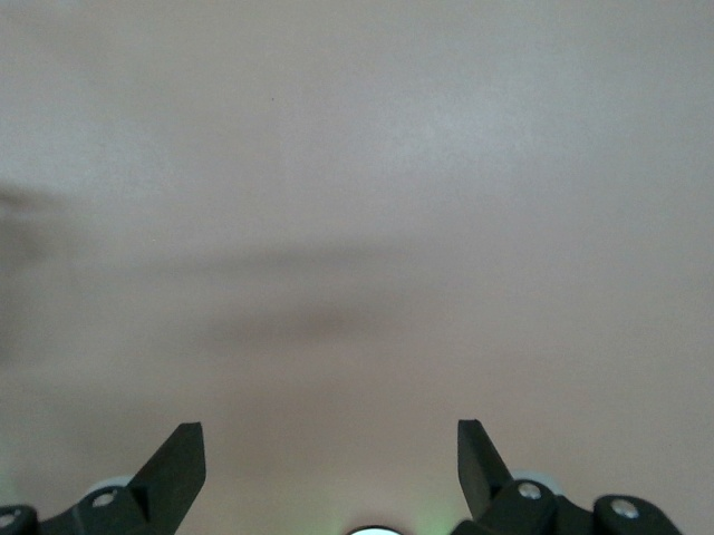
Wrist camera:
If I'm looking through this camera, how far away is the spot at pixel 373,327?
Depth: 0.633 metres.

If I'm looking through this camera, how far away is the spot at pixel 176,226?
Depth: 0.622 metres.

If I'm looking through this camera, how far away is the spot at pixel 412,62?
Depth: 0.560 metres.

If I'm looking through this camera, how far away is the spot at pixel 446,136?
Depth: 0.575 metres.

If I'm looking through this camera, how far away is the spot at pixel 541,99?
Depth: 0.558 metres.

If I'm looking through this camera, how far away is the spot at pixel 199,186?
Depth: 0.610 metres.

